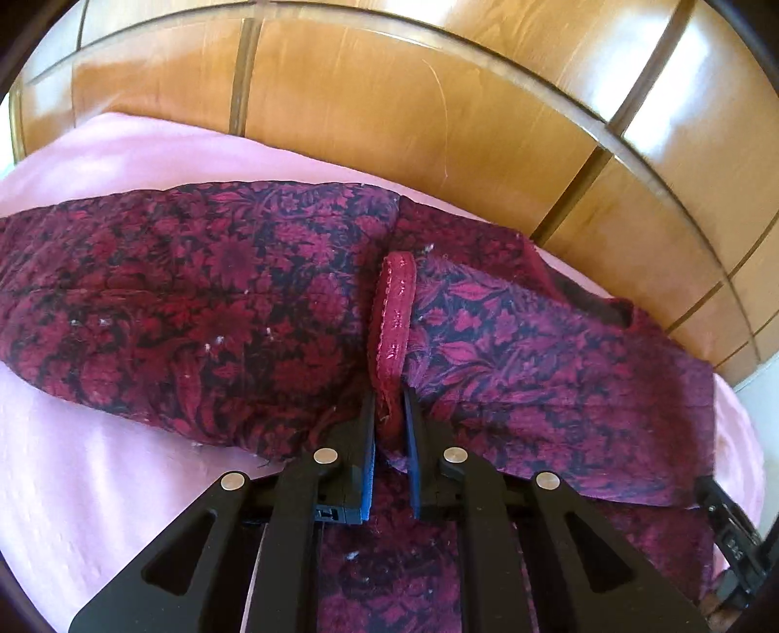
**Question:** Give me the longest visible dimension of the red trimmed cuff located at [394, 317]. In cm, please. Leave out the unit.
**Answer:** 7.9

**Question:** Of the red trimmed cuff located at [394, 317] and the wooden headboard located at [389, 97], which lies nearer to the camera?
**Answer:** red trimmed cuff

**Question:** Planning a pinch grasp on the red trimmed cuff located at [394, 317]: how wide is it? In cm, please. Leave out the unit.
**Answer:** 1.6

